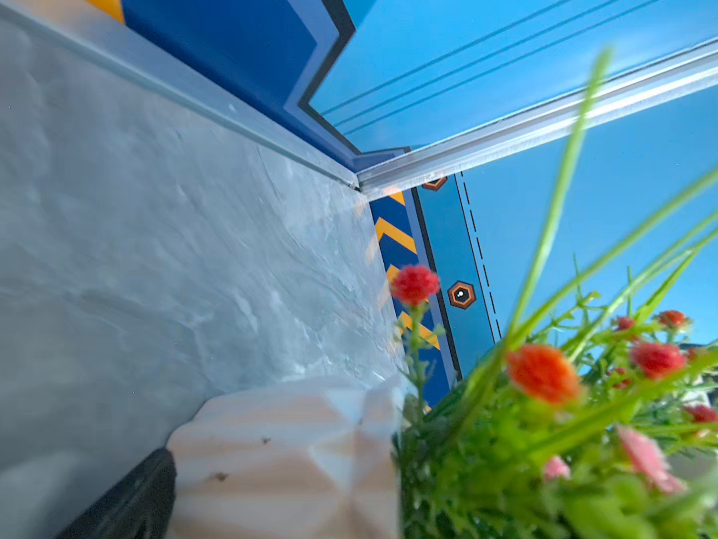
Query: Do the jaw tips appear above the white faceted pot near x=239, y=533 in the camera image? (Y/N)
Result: Y.
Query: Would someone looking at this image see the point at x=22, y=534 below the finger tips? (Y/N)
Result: Y.
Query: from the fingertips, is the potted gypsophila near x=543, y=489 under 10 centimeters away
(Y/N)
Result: Y.
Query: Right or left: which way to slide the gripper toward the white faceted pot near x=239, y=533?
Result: Left.
